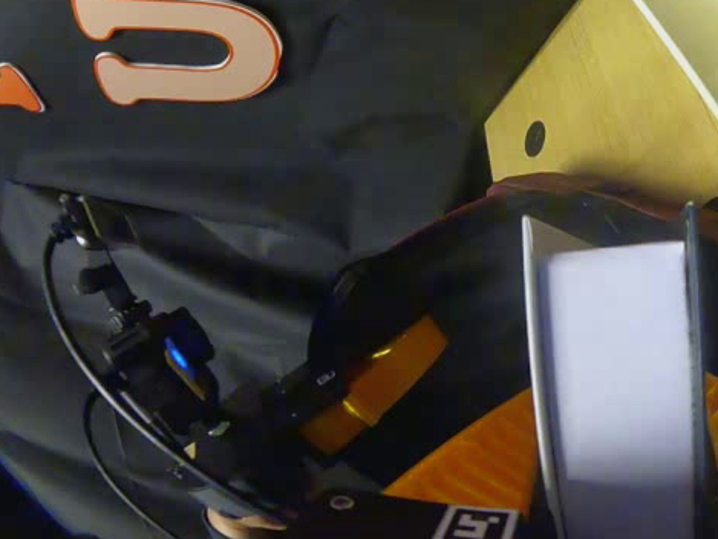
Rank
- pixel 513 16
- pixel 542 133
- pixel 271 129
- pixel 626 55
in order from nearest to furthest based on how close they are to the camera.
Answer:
pixel 626 55, pixel 513 16, pixel 542 133, pixel 271 129

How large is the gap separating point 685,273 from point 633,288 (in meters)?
0.01

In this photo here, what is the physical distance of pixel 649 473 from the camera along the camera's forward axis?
0.293 feet

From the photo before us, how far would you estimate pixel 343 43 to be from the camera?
57.5cm

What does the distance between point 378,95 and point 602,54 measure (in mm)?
344

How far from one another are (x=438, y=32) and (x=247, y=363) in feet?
2.67

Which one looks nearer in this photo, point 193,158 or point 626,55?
point 626,55

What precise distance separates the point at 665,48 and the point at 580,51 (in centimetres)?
15.7

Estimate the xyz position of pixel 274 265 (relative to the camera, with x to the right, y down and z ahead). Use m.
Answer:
(-0.172, -0.002, 0.983)

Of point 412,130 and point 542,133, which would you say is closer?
point 542,133

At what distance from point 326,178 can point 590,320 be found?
2.688ft

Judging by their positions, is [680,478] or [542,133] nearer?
[680,478]

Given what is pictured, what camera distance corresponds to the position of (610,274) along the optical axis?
10.0 centimetres

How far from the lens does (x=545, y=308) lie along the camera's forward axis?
108 mm

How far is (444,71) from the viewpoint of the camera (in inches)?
25.39

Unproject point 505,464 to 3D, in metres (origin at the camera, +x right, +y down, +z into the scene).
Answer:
(0.028, 0.052, 0.105)

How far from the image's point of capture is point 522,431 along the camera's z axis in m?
0.12

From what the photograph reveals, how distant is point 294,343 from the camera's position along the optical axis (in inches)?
38.69

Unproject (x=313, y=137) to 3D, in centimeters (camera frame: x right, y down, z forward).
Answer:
(-9.0, -24.5, 82.7)

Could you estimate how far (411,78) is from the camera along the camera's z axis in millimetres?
659

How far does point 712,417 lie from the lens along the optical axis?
0.09 metres

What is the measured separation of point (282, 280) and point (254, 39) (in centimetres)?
52.5

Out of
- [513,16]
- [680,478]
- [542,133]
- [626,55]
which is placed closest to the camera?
[680,478]
